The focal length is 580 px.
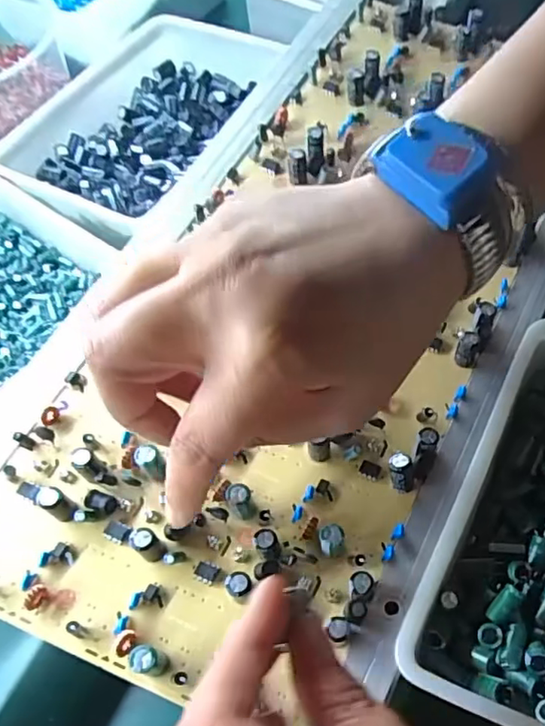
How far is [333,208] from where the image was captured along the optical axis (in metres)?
0.219

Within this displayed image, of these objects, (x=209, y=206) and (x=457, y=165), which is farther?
(x=209, y=206)

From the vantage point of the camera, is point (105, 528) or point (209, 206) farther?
point (209, 206)

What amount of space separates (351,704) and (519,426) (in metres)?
0.181

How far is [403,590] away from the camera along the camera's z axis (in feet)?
0.741

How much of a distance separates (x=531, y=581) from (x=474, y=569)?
0.026 m

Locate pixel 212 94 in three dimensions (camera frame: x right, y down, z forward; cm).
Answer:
(-3.6, -19.3, 52.2)

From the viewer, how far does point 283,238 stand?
0.207 meters

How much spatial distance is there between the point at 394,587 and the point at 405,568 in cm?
1.0

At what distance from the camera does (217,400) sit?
19.7 cm

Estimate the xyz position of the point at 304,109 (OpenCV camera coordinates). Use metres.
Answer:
(0.026, -0.147, 0.406)

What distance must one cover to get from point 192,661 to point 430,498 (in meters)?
0.123

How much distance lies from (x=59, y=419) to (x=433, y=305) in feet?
0.583

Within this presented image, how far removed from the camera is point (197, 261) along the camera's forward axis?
206mm

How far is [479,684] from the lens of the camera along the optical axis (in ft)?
0.680

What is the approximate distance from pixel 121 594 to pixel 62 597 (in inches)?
0.91

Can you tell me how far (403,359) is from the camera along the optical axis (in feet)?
0.732

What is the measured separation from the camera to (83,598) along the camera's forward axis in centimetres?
24.1

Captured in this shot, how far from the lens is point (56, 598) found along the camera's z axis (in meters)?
0.242

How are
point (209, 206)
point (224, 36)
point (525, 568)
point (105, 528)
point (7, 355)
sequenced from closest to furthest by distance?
point (525, 568)
point (105, 528)
point (209, 206)
point (7, 355)
point (224, 36)

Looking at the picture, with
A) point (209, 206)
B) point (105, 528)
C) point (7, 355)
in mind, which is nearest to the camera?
point (105, 528)

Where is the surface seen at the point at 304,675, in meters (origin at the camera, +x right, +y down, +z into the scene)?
(0.008, 0.087, 0.146)

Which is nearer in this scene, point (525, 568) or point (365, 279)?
point (365, 279)
